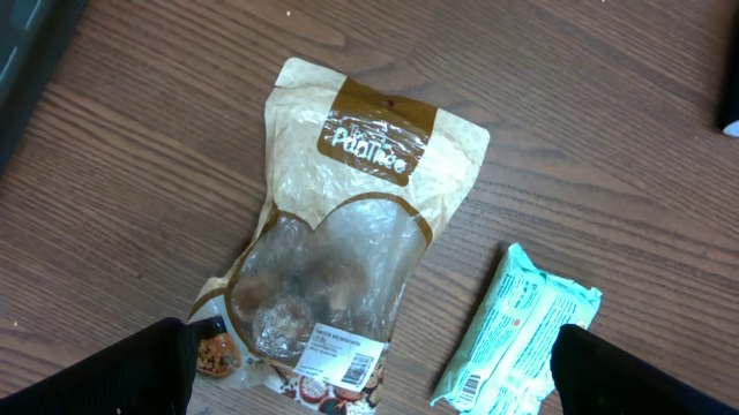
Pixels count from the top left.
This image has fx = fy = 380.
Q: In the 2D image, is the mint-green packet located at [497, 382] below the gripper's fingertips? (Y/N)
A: Y.
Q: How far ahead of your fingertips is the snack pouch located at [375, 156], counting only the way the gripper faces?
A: 0.171 m.
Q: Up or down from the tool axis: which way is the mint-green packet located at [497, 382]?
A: Down.
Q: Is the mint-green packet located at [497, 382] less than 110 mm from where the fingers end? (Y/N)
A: N.
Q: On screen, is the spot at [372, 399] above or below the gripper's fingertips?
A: Below.
